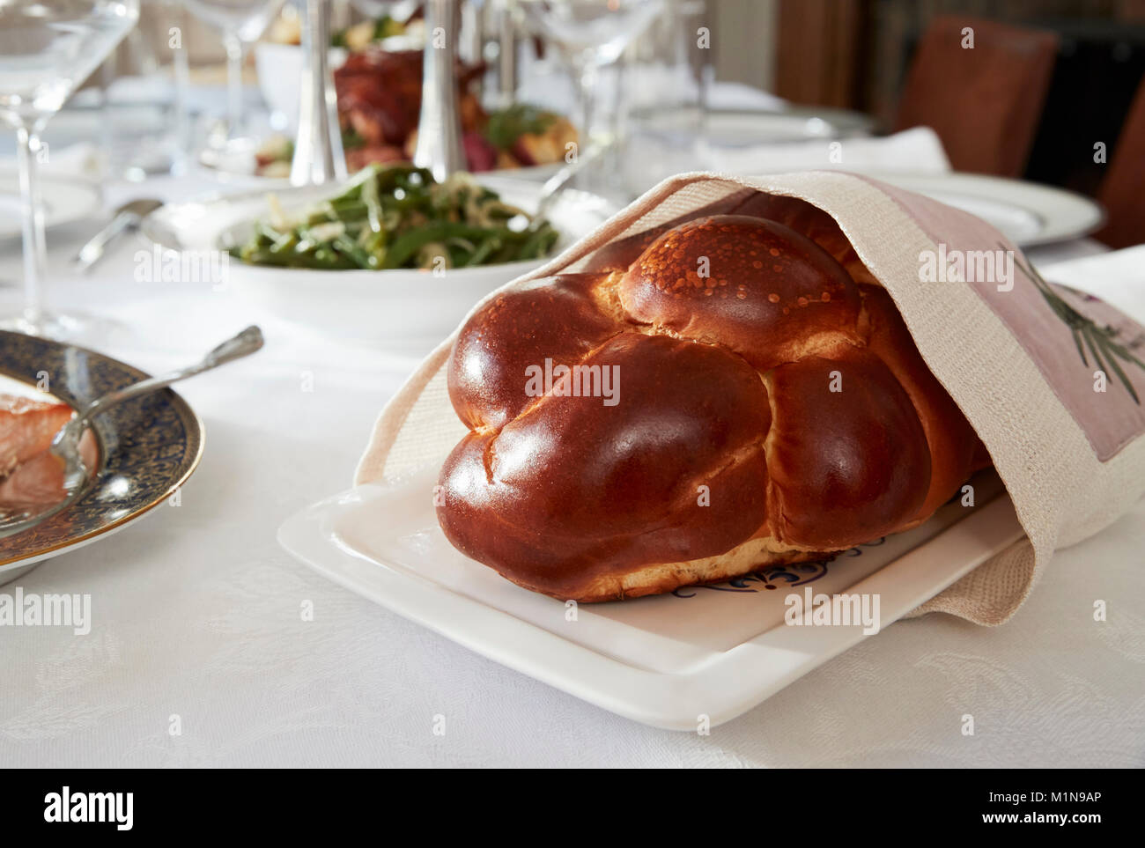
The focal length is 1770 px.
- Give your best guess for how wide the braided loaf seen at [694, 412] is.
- Just about 14 cm.
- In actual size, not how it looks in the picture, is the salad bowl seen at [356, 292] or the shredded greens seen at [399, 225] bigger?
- Larger one: the salad bowl.
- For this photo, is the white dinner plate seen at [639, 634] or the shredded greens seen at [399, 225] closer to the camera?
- The white dinner plate is nearer.
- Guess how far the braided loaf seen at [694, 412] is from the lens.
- The depth is 68 cm.
